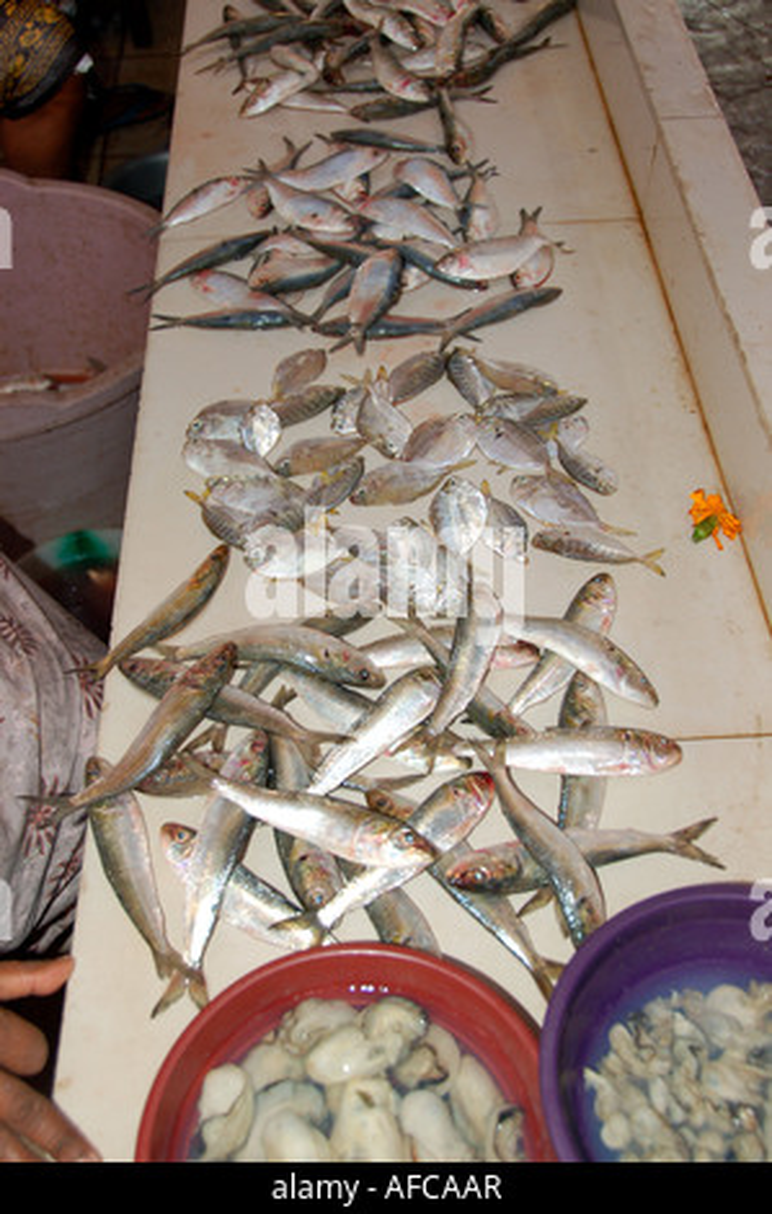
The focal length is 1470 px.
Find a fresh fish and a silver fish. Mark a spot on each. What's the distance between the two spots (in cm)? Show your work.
Fresh fish: pixel (218, 856), depth ≈ 97.0 cm
Silver fish: pixel (589, 843), depth ≈ 98.0 cm
Offset in the image plane ≈ 24.7 cm
Depth offset = 98.0 - 97.0 = 1.0 cm
Straight-line distance = √(offset in the image plane² + depth offset²) = √(24.7² + 1.0²) = 24.7 cm
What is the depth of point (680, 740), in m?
1.044
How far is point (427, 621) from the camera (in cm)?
111.2
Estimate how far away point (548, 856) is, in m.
0.963
